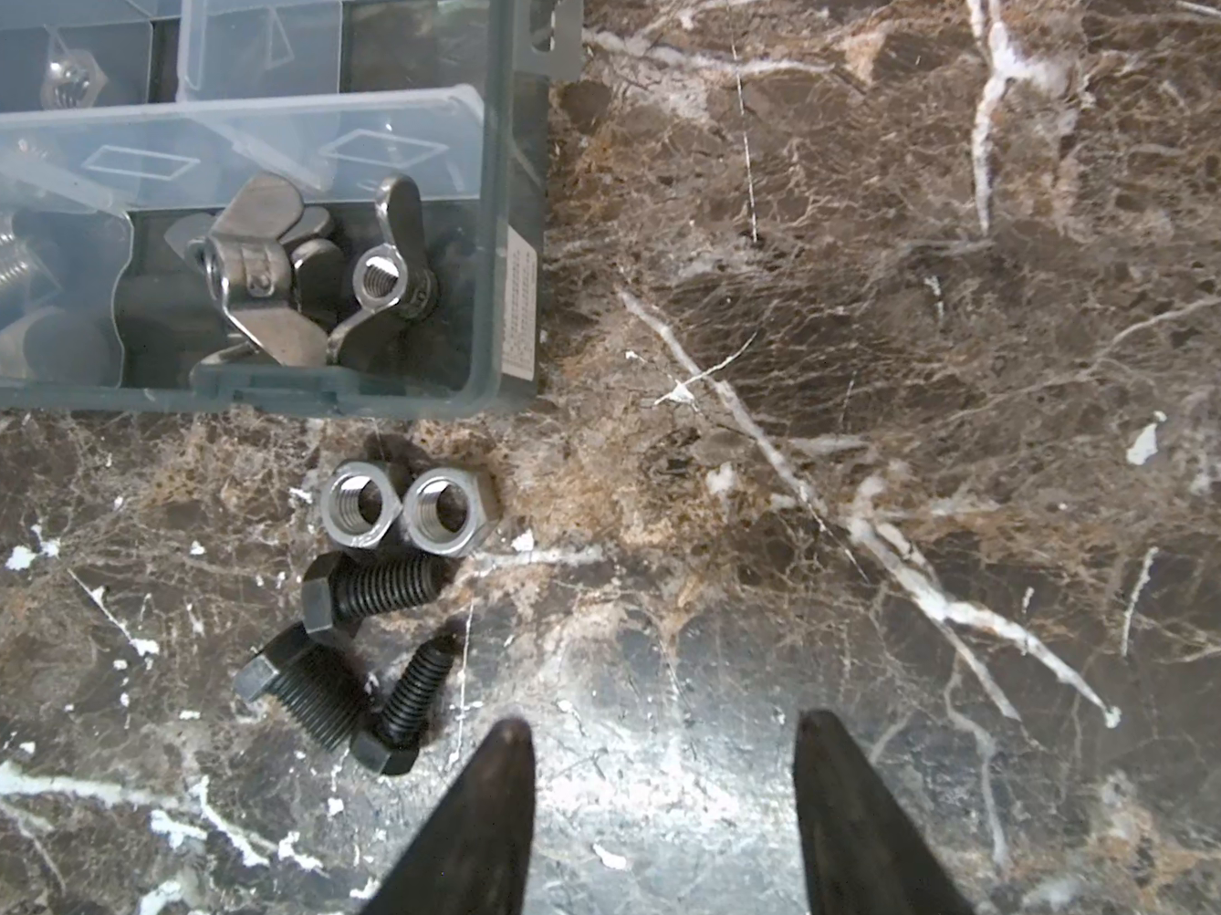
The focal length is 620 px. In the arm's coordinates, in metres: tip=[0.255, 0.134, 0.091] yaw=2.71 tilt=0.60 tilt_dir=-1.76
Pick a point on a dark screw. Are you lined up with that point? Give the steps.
Dark screw: pixel (298, 670)
Spot straight below the gripper: (709, 619)
Error right in the image ≈ -0.115 m
Error up in the image ≈ -0.012 m
Image right, in the arm's axes = (cos(yaw), sin(yaw)) = (cos(2.71), sin(2.71)) = (-0.908, 0.418)
Image up, in the arm's axes = (-sin(yaw), cos(yaw)) = (-0.418, -0.908)
Move = error right × image right + error up × image up = -0.115 × (-0.908, 0.418) + (-0.012) × (-0.418, -0.908) = (0.109, -0.037) m
New position = tip + move = (0.255, 0.134) + (0.109, -0.037) = (0.364, 0.097) m
Length of the move = √(0.109² + (-0.037)²) = 0.115 m
Lined up (within 0.02 m)? 0.115 ≥ 0.02, so no
